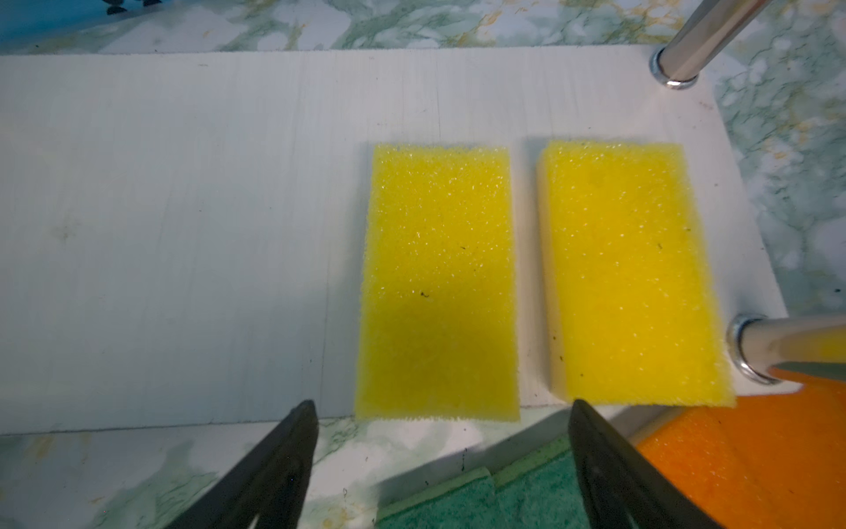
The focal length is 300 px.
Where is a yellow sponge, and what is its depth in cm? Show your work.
Location: (439, 318)
Edges: (363, 281), (514, 283)
Size in the image = sqrt((514 - 363)**2 + (283 - 281)**2) = 151 px
Real size ~ 6.6 cm
Distance = focal length * real size / size in the image = 300 * 6.6 / 151 = 13.1 cm
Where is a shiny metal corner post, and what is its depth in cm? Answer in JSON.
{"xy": [718, 19], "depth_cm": 15.3}
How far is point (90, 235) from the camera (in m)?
0.153
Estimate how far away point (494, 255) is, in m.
0.133
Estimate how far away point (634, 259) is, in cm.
13.5
